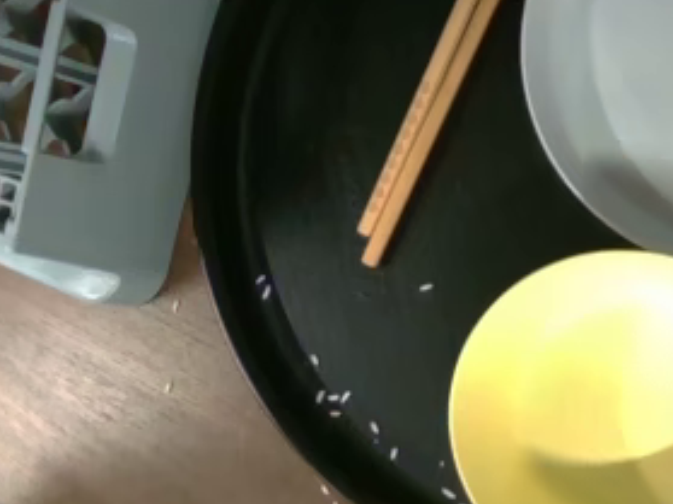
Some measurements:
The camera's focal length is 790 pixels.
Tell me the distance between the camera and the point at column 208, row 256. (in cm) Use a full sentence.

In this image, the depth of the point at column 208, row 256 is roughly 38.9 cm.

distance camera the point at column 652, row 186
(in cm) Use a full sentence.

The point at column 652, row 186 lies at roughly 31.3 cm from the camera.

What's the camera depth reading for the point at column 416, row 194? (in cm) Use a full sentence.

The distance from the camera to the point at column 416, row 194 is 36.0 cm.

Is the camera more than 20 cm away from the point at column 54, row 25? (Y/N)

Y

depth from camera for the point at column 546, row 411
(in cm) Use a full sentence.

From the viewpoint of this photo, the point at column 546, row 411 is 31.7 cm away.

